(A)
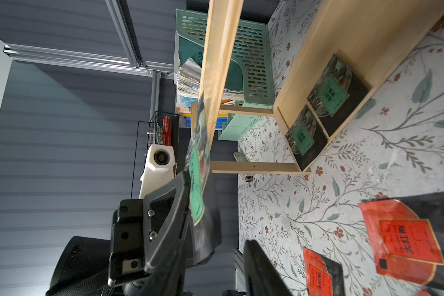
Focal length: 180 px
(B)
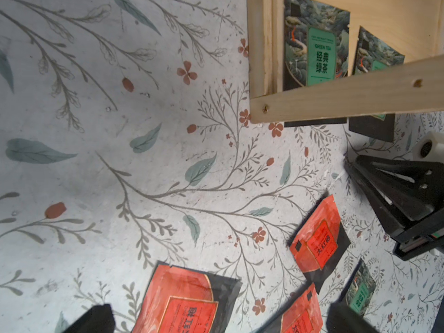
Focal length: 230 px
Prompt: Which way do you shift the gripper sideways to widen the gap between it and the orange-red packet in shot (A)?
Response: Left.

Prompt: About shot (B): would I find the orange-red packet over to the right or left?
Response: Right.

